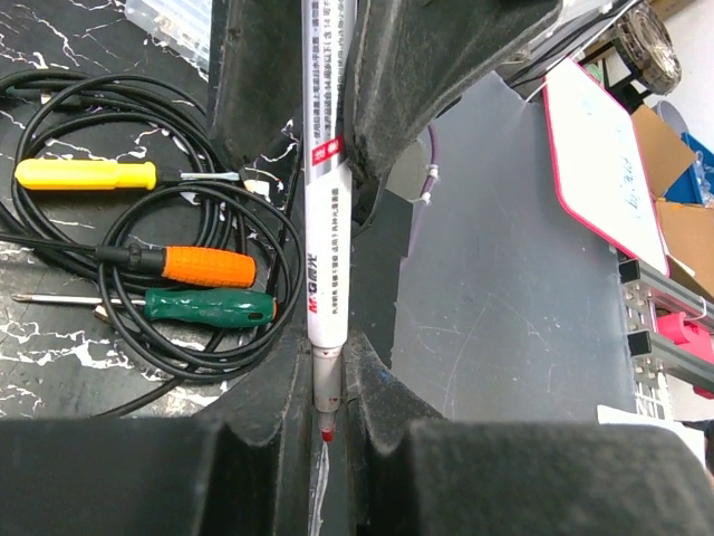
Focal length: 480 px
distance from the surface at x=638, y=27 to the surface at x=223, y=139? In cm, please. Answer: 176.7
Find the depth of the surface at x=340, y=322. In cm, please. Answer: 11.7
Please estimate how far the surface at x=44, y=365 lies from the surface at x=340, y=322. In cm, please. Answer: 24.5
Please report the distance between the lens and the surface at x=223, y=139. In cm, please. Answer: 11.2
